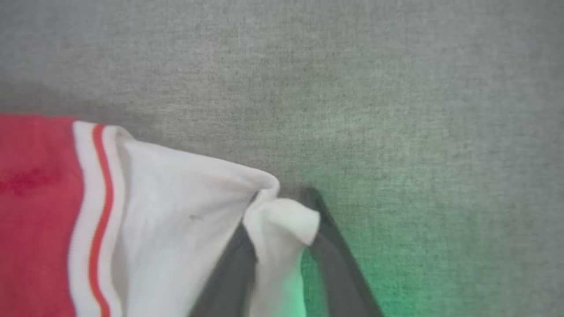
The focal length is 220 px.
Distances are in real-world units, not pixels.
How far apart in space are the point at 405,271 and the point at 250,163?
7.9 cm

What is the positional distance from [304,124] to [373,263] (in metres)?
0.065

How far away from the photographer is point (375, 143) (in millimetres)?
92

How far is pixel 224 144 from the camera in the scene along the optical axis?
97mm

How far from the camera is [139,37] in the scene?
10.7cm

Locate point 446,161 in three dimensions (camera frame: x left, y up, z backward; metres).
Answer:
(-0.069, -0.002, -0.089)

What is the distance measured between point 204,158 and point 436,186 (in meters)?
0.098

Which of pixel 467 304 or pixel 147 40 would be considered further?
pixel 147 40

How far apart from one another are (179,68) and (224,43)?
24mm

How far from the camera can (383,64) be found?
0.311ft

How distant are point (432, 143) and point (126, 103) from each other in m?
0.140

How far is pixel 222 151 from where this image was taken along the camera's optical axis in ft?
0.318

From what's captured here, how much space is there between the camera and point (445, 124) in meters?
0.091

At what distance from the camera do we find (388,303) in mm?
88

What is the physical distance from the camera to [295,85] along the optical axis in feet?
0.318

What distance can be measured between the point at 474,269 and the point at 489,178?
0.125ft

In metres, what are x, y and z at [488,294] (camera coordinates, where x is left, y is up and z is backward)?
(-0.085, -0.056, -0.085)

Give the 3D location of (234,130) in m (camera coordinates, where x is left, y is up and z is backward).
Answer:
(0.021, 0.012, -0.097)

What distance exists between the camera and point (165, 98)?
102 millimetres
